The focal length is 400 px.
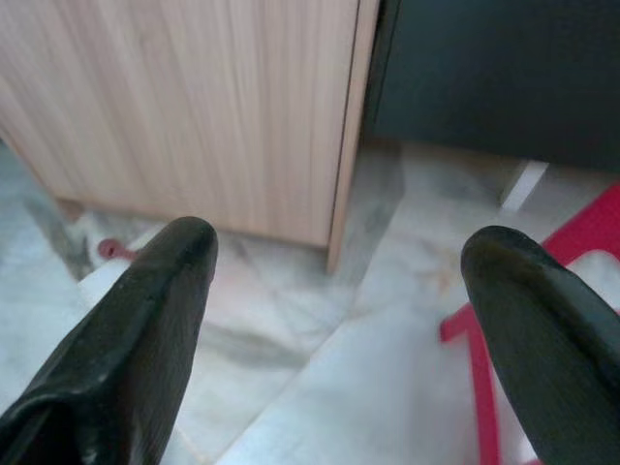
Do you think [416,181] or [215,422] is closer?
[215,422]

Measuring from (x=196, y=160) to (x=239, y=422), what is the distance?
0.413 m

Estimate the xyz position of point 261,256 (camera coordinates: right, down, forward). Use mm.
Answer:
(-104, 52, 807)

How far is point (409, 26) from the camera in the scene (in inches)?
21.79

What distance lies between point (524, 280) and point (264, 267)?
72.9 cm

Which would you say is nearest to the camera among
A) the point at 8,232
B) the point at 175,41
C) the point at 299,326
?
the point at 175,41

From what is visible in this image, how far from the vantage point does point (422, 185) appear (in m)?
0.954

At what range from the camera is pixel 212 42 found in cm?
45.0

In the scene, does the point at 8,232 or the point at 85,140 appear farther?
the point at 8,232

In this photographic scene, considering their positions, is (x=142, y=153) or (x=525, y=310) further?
(x=142, y=153)

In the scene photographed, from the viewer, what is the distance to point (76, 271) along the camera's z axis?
758 millimetres

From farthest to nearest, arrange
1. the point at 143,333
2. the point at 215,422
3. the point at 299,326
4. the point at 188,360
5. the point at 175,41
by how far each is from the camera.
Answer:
the point at 299,326
the point at 215,422
the point at 175,41
the point at 188,360
the point at 143,333

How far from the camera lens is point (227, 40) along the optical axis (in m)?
0.446

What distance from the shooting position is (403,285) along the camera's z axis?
78.1 centimetres

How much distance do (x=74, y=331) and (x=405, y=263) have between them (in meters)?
0.789

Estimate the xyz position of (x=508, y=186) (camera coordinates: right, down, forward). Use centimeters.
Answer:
(44.5, -10.0, 88.7)

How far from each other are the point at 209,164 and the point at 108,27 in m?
0.216

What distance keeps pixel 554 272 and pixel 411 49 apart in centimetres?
58.5

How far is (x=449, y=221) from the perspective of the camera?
88.6cm

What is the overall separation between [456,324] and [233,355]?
384 millimetres

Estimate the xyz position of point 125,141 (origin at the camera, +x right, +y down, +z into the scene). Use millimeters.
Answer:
(-289, -137, 607)

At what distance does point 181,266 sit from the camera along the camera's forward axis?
78mm

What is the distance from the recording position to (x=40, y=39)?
0.493m
